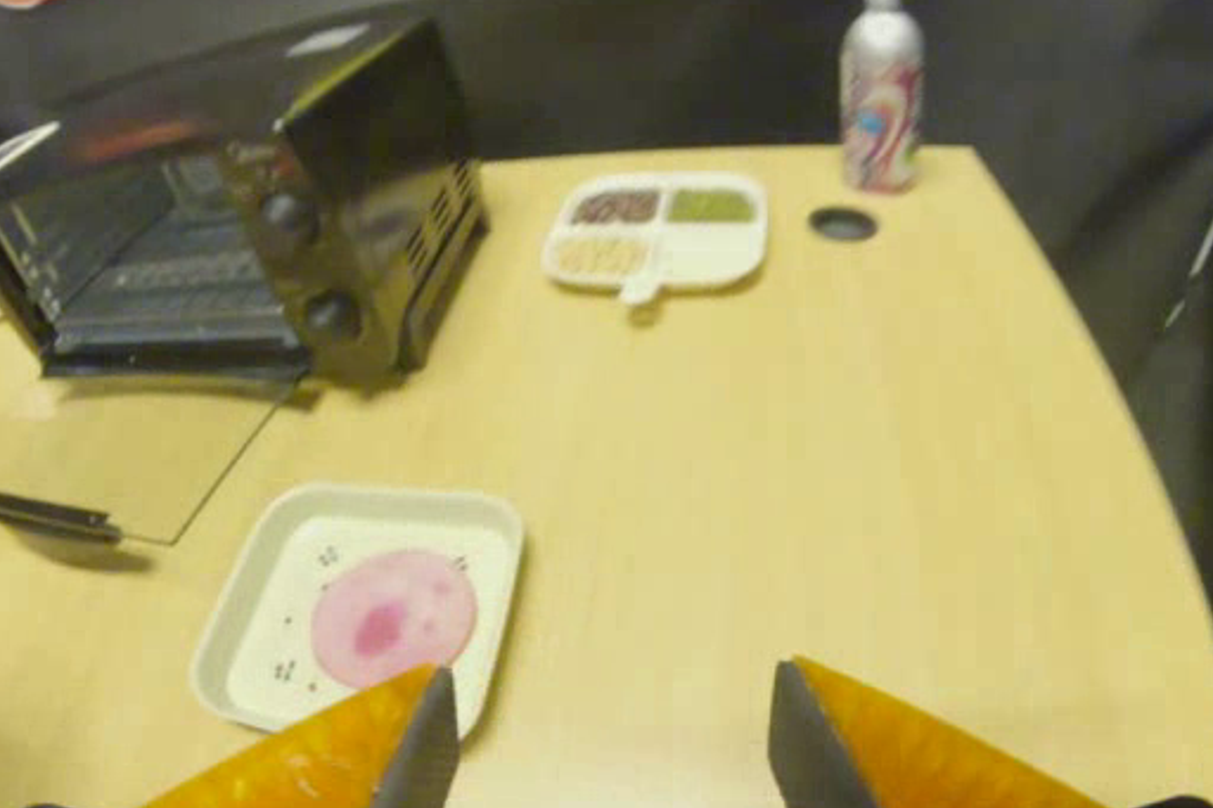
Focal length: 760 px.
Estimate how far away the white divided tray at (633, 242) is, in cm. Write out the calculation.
Actual size ≈ 16.3 cm
Opposite edges: (546, 239), (766, 239)
Size in pixels = 766 - 546 = 220 px
Distance = focal length * actual size / size in pixels = 760 * 16.3 / 220 = 56.3 cm
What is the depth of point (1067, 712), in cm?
24.2
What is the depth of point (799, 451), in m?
0.383
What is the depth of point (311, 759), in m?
0.103
